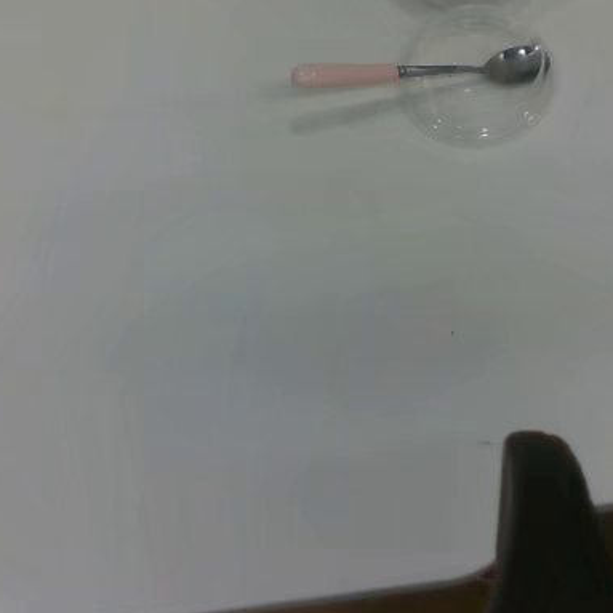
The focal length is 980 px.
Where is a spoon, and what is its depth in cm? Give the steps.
Position in the image: (517, 66)
Edge pixels: (298, 84), (549, 63)
Apparent span = √((549 - 298)² + (84 - 63)²) = 252 px
Physical span ≈ 14.1 cm
Depth = focal length · physical span / apparent span = 980 · 14.1 / 252 = 54.8 cm
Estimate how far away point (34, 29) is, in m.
0.59
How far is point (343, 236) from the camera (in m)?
0.52
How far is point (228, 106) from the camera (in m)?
0.56
